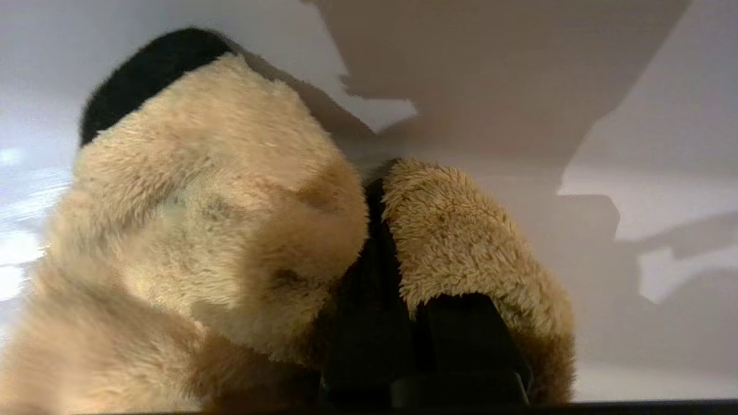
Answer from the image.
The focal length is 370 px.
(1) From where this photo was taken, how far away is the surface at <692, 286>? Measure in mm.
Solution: The camera is 150mm from the surface at <692, 286>.
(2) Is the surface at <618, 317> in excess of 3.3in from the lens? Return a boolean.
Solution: true
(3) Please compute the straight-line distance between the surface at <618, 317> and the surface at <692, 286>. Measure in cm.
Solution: About 3cm.
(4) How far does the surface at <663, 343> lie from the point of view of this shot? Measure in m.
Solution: It's about 0.16m away.
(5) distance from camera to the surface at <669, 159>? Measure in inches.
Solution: Close to 5in.
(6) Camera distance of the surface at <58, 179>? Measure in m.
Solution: Close to 0.13m.
